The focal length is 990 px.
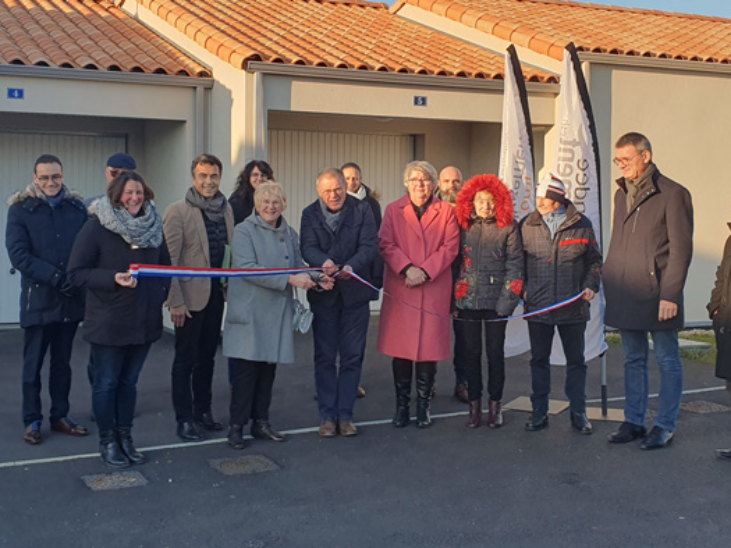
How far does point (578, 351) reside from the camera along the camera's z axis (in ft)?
23.4

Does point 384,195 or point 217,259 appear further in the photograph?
point 384,195

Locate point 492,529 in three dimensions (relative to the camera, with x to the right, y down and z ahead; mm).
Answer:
(653, 1317, 5091)

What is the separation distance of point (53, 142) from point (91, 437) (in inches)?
274

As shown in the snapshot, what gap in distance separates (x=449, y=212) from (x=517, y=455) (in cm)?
183

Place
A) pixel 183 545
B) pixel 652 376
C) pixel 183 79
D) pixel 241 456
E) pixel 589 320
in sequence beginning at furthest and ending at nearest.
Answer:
pixel 183 79 → pixel 652 376 → pixel 589 320 → pixel 241 456 → pixel 183 545

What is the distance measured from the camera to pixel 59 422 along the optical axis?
23.2 ft

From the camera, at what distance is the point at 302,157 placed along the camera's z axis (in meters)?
14.0

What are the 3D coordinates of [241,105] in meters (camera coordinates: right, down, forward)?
(-1.44, -1.97, 11.61)

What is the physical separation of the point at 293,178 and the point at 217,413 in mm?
6546

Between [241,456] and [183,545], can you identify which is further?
[241,456]

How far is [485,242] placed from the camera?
7.09 metres

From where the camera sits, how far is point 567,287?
23.1 ft

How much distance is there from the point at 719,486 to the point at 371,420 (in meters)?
2.72

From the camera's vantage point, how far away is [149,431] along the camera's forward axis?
719 cm

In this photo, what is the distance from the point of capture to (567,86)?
29.1ft

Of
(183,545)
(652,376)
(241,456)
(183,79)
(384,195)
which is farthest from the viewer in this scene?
(384,195)

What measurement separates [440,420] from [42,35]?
337 inches

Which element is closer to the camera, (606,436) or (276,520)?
(276,520)

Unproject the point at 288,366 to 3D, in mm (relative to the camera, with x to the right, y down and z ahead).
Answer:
(-767, 928, 9968)

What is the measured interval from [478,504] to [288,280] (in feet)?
6.70

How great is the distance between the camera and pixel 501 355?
284 inches

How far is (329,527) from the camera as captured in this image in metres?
5.11
